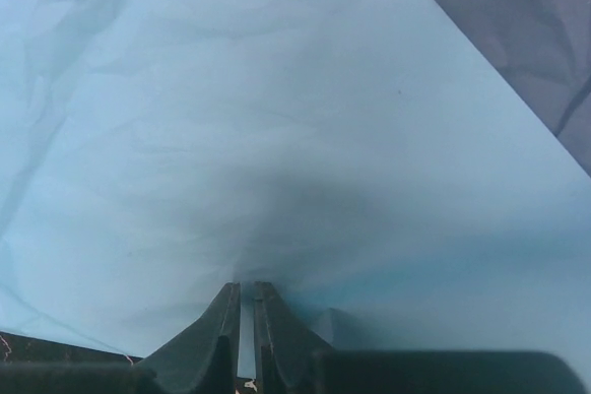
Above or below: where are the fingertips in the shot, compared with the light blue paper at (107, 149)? Below.
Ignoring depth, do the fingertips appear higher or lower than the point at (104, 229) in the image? Lower.
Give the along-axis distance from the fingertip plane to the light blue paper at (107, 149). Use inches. About 1.3 inches.
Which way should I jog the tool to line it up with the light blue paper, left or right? Left.
